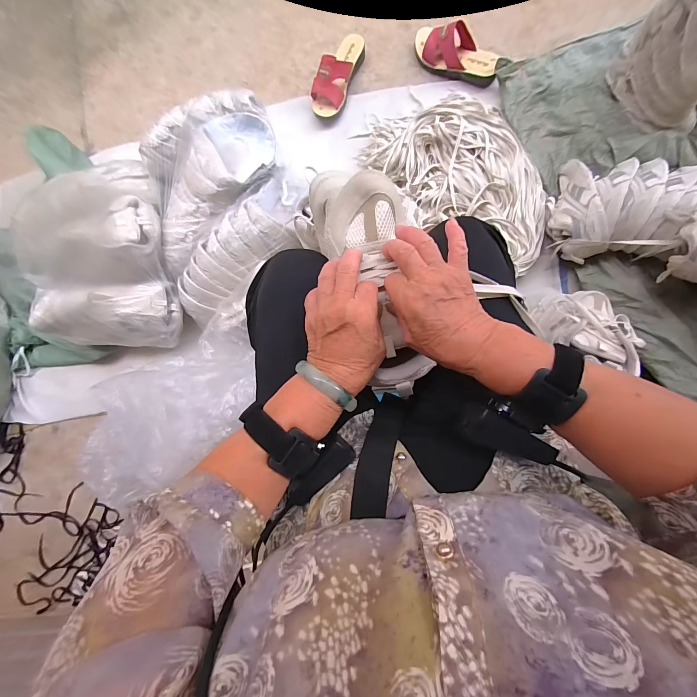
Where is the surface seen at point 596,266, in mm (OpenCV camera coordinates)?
(566, -188, 731)

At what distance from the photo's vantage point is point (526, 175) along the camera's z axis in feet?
2.324

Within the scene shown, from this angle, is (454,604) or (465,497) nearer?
(454,604)

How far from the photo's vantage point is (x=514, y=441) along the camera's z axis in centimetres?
26.0

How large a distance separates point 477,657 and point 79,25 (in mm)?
1753

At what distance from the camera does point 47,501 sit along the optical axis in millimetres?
932

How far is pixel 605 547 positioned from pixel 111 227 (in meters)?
0.913

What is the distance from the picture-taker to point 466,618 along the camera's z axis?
151 millimetres

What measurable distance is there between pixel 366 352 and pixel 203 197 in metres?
0.671

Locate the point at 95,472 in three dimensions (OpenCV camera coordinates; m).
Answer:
(-0.520, 0.253, 0.663)

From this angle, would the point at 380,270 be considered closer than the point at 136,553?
No

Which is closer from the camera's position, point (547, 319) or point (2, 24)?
point (547, 319)

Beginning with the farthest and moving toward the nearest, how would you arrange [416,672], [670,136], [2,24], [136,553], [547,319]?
[2,24] > [670,136] > [547,319] > [136,553] > [416,672]

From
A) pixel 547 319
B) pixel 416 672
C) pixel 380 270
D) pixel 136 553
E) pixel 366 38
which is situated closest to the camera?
pixel 416 672

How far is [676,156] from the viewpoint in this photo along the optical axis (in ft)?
2.362

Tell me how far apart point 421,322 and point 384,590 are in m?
0.185

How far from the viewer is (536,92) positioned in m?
0.768

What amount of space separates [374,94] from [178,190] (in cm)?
57.6

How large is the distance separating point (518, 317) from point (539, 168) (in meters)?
0.613

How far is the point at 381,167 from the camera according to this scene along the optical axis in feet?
2.680

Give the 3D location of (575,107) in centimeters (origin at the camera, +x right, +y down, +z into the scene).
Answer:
(55.2, -58.7, 78.0)

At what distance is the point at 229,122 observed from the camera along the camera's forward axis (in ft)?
2.443

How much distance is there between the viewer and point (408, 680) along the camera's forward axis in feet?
0.433
